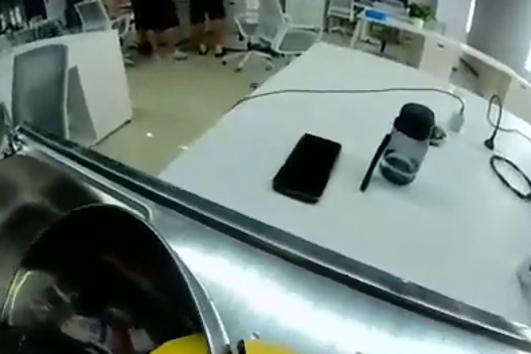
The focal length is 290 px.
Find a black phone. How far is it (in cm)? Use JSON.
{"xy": [304, 174], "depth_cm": 43.2}
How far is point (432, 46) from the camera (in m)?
2.201
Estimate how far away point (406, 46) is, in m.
3.001
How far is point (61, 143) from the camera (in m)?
0.439
